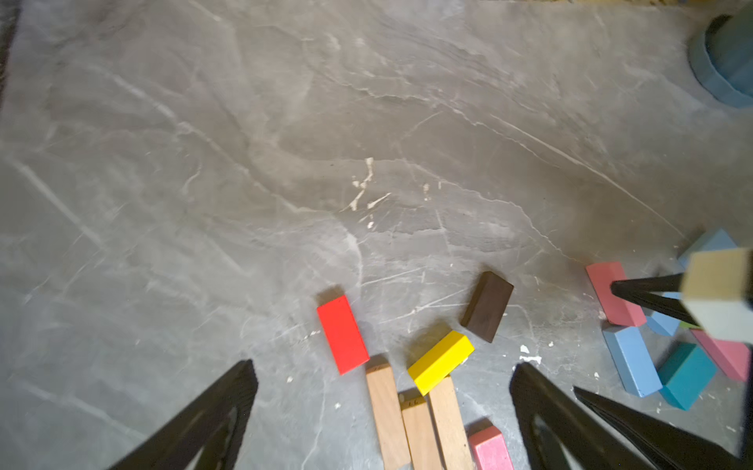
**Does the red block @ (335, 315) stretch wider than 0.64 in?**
yep

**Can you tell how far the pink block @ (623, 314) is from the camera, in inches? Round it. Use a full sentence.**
In camera coordinates, the pink block @ (623, 314) has a depth of 11 in.

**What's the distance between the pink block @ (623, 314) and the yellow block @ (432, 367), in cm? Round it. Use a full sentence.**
Going straight from the pink block @ (623, 314) to the yellow block @ (432, 367) covers 21 cm.

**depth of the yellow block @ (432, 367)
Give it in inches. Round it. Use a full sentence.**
From the lens, the yellow block @ (432, 367) is about 9 in away.

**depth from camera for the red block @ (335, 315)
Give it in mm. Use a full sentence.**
In camera coordinates, the red block @ (335, 315) has a depth of 245 mm.

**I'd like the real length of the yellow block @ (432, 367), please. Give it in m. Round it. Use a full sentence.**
The true length of the yellow block @ (432, 367), not its pixel size, is 0.06 m.

